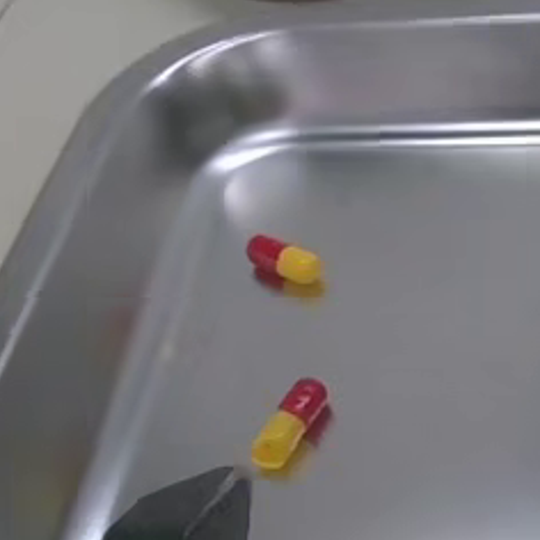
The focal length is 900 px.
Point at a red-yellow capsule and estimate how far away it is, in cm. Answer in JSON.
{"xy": [275, 257], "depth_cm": 20.9}
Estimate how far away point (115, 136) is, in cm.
21.0
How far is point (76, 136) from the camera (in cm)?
21.4
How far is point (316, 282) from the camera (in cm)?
21.1
